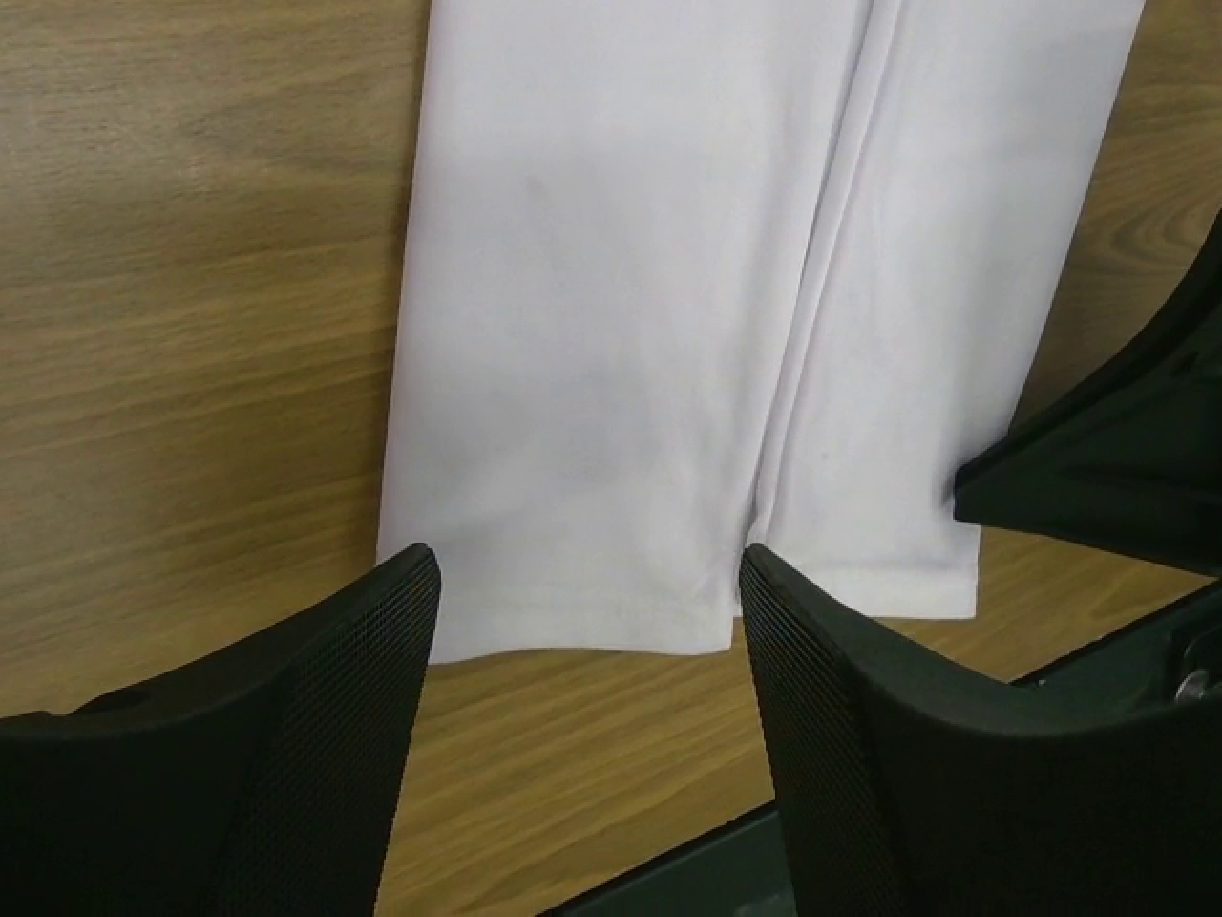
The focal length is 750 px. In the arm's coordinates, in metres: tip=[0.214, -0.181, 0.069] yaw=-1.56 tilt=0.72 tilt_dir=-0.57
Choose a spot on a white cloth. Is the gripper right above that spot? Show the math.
White cloth: pixel (736, 247)
Going straight down, the gripper lands at: (500, 482)
Offset right in the image ~ 0.068 m
Offset up in the image ~ 0.059 m
Image right, in the arm's axes = (cos(yaw), sin(yaw)) = (cos(-1.56), sin(-1.56)) = (0.011, -1.000)
Image up, in the arm's axes = (-sin(yaw), cos(yaw)) = (1.000, 0.011)
Move = offset right * image right + offset up * image up = 0.068 * (0.011, -1.000) + 0.059 * (1.000, 0.011) = (0.060, -0.067) m
Goal = tip + move = (0.214, -0.181) + (0.060, -0.067) = (0.274, -0.248) m
Distance to move = sqrt(0.060**2 + (-0.067)**2) = 0.090 m
Lined up (within 0.02 m)? 0.090 >= 0.02, so no
